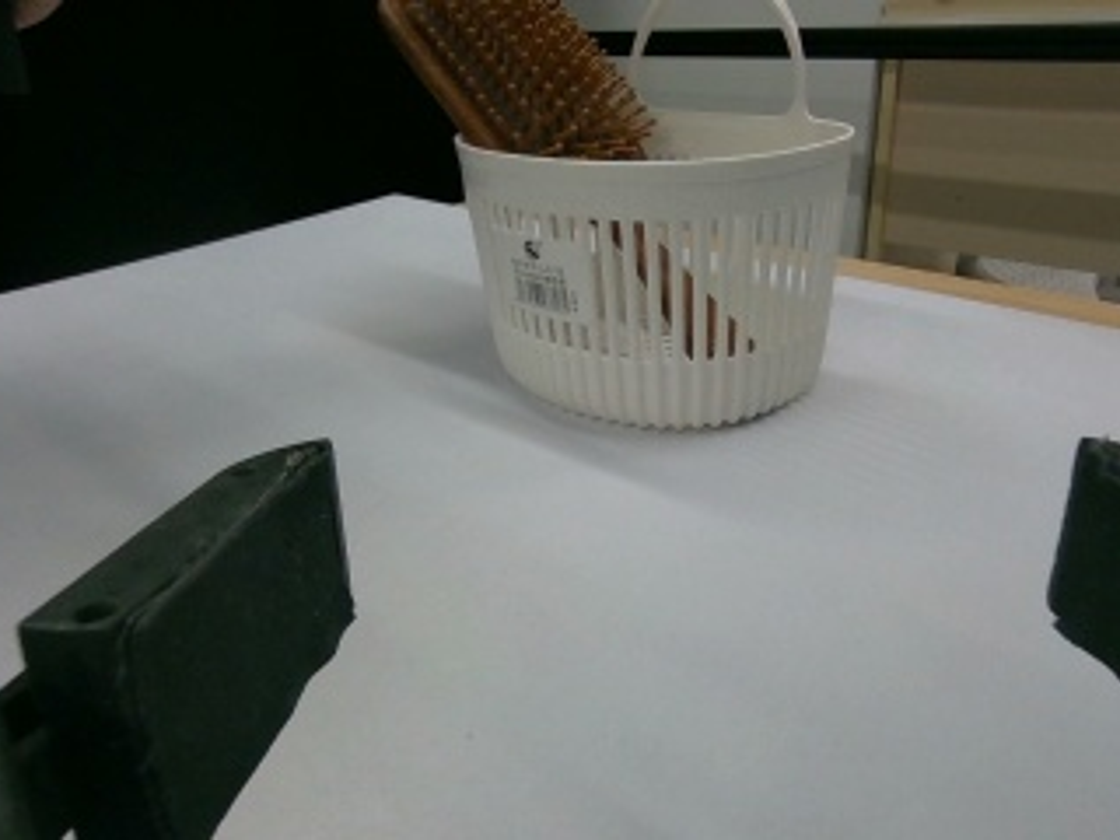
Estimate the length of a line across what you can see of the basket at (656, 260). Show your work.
Real span ≈ 14.8 cm
Opposite edges: (494, 327), (846, 172)
Apparent span = √((846 − 494)² + (327 − 172)²) = 385 px
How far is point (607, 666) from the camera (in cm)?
19.2
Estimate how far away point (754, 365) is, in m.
0.28
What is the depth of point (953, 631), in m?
0.20
